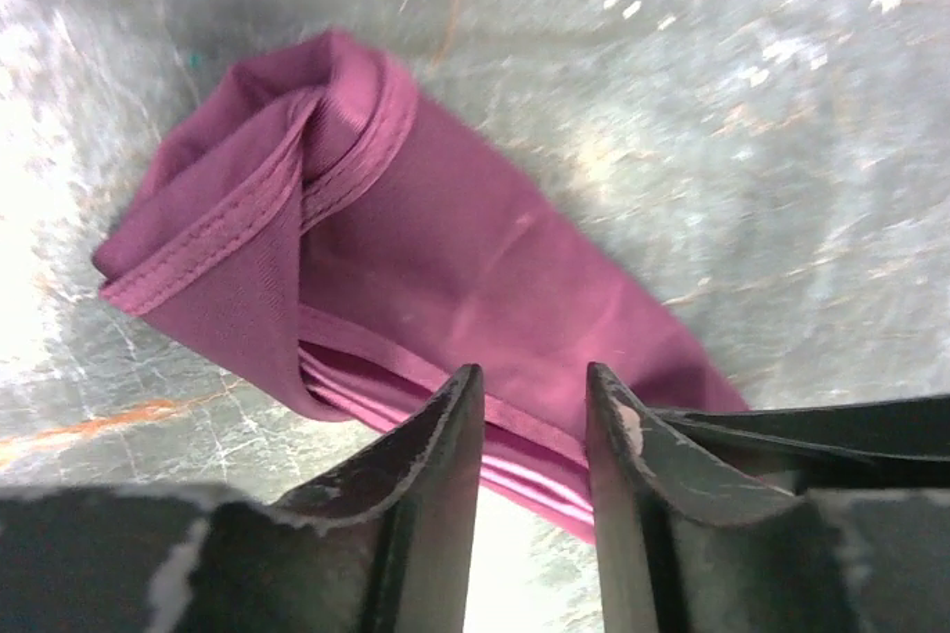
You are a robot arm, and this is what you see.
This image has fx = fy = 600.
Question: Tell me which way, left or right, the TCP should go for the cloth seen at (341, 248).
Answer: Left

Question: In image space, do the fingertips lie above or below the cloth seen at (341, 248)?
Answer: Below

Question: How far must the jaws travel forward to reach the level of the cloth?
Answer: ~25 mm

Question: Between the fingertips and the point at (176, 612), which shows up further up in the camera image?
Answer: The fingertips

